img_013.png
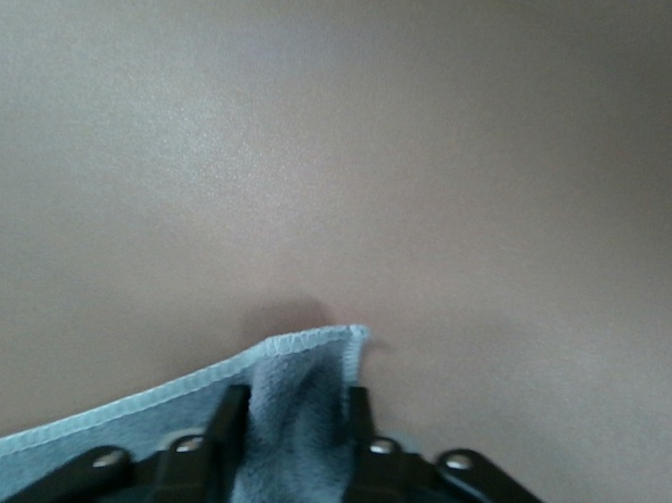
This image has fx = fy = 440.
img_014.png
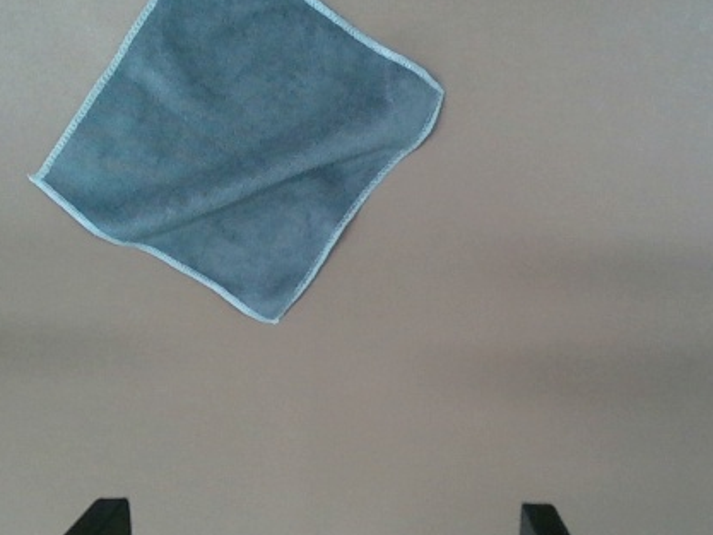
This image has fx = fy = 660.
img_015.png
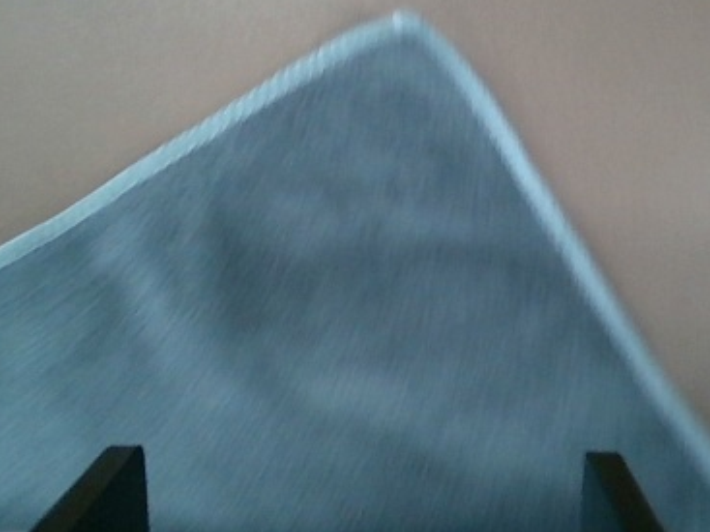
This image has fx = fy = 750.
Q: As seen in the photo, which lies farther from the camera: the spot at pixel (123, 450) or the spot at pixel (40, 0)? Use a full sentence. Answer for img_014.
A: Comparing the spot at pixel (123, 450) with the spot at pixel (40, 0), the object at greater depth is the spot at pixel (123, 450).
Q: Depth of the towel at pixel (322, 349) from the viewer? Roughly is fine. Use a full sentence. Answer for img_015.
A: The towel at pixel (322, 349) appears at a camera distance of 236 millimetres.
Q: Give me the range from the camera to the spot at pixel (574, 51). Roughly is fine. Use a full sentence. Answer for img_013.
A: The spot at pixel (574, 51) appears at a camera distance of 169 millimetres.
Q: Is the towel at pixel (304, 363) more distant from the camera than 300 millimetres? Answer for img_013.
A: No
